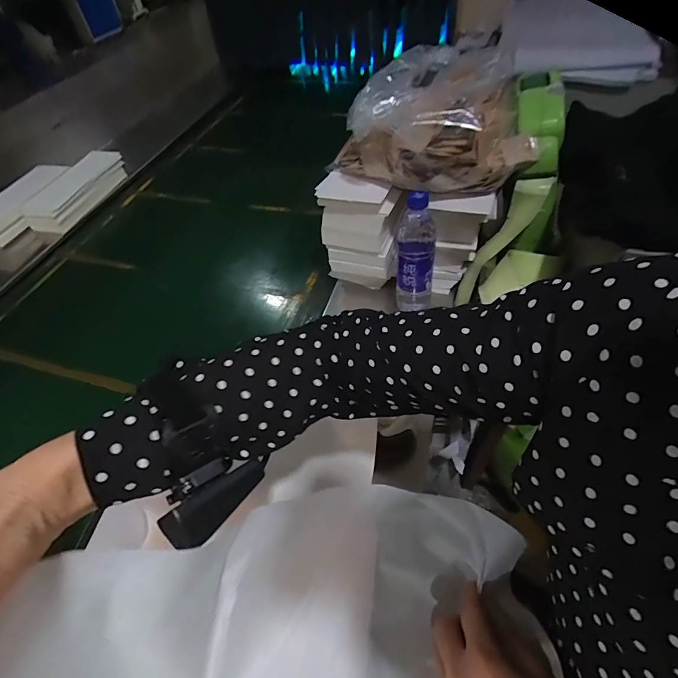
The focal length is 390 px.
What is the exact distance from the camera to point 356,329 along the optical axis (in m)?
0.306

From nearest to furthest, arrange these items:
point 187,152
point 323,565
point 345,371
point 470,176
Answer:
point 345,371, point 323,565, point 470,176, point 187,152

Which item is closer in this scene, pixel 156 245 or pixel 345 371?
pixel 345 371

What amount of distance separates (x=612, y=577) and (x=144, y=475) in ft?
0.842

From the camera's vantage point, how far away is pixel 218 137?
4.501ft

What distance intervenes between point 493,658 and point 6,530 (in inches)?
12.21

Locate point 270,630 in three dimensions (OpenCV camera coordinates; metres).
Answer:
(-0.058, 0.246, 0.331)

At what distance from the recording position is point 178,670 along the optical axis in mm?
281

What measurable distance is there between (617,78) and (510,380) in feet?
5.574

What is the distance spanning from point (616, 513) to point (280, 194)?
1.453 metres

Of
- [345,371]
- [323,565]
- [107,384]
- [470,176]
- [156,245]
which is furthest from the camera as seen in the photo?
[156,245]

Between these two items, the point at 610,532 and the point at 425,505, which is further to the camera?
the point at 425,505

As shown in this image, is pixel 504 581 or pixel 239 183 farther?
pixel 239 183

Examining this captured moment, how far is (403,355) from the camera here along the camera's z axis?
26.5cm

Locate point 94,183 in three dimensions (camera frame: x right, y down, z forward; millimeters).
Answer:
(-711, -453, 1136)

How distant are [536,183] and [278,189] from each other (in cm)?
100.8

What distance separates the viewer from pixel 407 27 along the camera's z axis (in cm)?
161.6

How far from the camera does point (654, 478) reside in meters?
0.176

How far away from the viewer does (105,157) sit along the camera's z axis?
3.855ft

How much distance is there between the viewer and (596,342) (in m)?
0.186

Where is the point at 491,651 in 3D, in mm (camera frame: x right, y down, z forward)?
(110, 224, 281)

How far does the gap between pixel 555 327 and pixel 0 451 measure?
106.7cm

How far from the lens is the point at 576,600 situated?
0.794 ft
